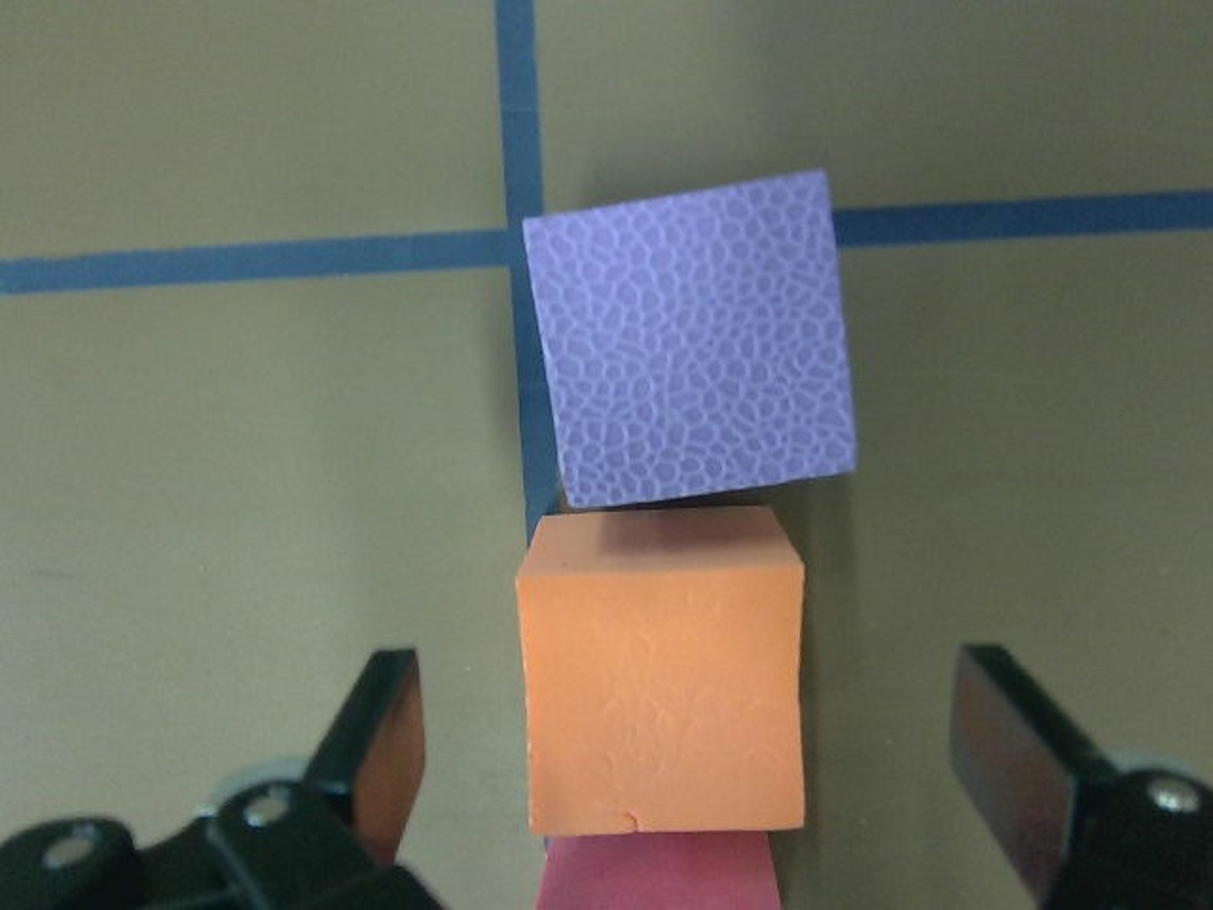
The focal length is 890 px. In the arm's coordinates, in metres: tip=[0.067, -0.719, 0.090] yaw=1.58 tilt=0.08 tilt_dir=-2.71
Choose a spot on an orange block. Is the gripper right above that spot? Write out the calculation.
Orange block: at (658, 617)
Spot straight below the gripper: (683, 617)
Error right in the image ≈ -0.005 m
Error up in the image ≈ 0.000 m
Image right, in the arm's axes = (cos(yaw), sin(yaw)) = (cos(1.58), sin(1.58)) = (-0.009, 1.000)
Image up, in the arm's axes = (-sin(yaw), cos(yaw)) = (-1.000, -0.009)
Move = error right × image right + error up × image up = -0.005 × (-0.009, 1.000) + 0.000 × (-1.000, -0.009) = (0.000, -0.005) m
Goal = tip + move = (0.067, -0.719) + (0.000, -0.005) = (0.067, -0.724) m
Distance to move = √(0.000² + (-0.005)²) = 0.005 m
Lined up (within 0.02 m)? 0.005 < 0.02, so yes
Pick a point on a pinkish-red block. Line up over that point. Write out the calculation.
Pinkish-red block: at (713, 871)
Spot straight below the gripper: (683, 617)
Error right in the image ≈ 0.007 m
Error up in the image ≈ -0.077 m
Image right, in the arm's axes = (cos(yaw), sin(yaw)) = (cos(1.58), sin(1.58)) = (-0.009, 1.000)
Image up, in the arm's axes = (-sin(yaw), cos(yaw)) = (-1.000, -0.009)
Move = error right × image right + error up × image up = 0.007 × (-0.009, 1.000) + (-0.077) × (-1.000, -0.009) = (0.077, 0.008) m
Goal = tip + move = (0.067, -0.719) + (0.077, 0.008) = (0.144, -0.711) m
Distance to move = √(0.077² + 0.008²) = 0.077 m
Lined up already (within 0.02 m)? 0.077 ≥ 0.02, so no
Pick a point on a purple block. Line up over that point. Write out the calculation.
Purple block: at (688, 308)
Spot straight below the gripper: (683, 617)
Error right in the image ≈ 0.002 m
Error up in the image ≈ 0.064 m
Image right, in the arm's axes = (cos(yaw), sin(yaw)) = (cos(1.58), sin(1.58)) = (-0.009, 1.000)
Image up, in the arm's axes = (-sin(yaw), cos(yaw)) = (-1.000, -0.009)
Move = error right × image right + error up × image up = 0.002 × (-0.009, 1.000) + 0.064 × (-1.000, -0.009) = (-0.064, 0.001) m
Goal = tip + move = (0.067, -0.719) + (-0.064, 0.001) = (0.003, -0.718) m
Distance to move = √((-0.064)² + 0.001²) = 0.064 m
Lined up already (within 0.02 m)? 0.064 ≥ 0.02, so no
